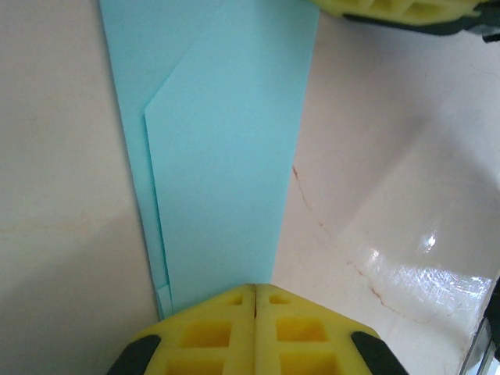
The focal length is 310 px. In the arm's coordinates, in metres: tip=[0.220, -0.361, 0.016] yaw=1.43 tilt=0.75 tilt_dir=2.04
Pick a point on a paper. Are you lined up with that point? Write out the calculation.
Paper: pixel (226, 62)
Spot straight below the gripper: (250, 298)
Offset right in the picture ~ -0.008 m
Offset up in the picture ~ 0.070 m
Picture right, in the arm's axes = (cos(yaw), sin(yaw)) = (cos(1.43), sin(1.43)) = (0.140, 0.990)
Picture up, in the arm's axes = (-sin(yaw), cos(yaw)) = (-0.990, 0.140)
Move = offset right * picture right + offset up * picture up = -0.008 * (0.140, 0.990) + 0.070 * (-0.990, 0.140) = (-0.070, 0.002) m
Goal = tip + move = (0.220, -0.361) + (-0.070, 0.002) = (0.150, -0.359) m
Distance to move = sqrt((-0.070)**2 + 0.002**2) = 0.070 m
Lined up (within 0.02 m)? 0.070 >= 0.02, so no
